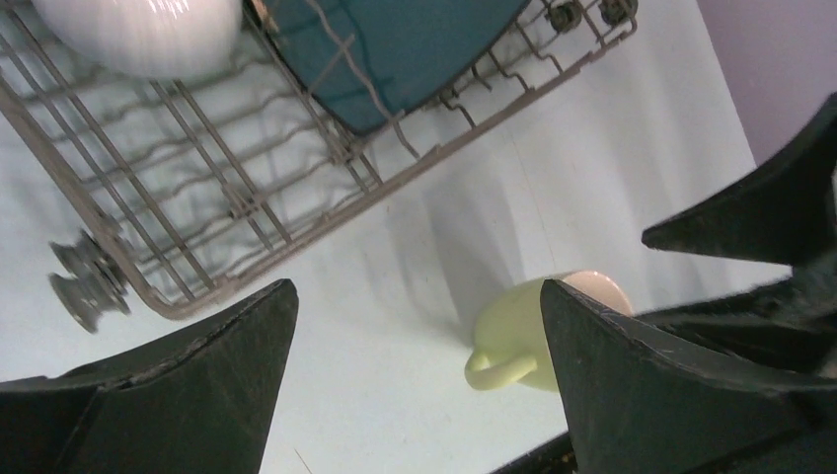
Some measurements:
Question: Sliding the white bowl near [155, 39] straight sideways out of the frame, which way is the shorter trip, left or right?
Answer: Left

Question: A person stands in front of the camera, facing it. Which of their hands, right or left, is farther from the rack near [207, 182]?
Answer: Left

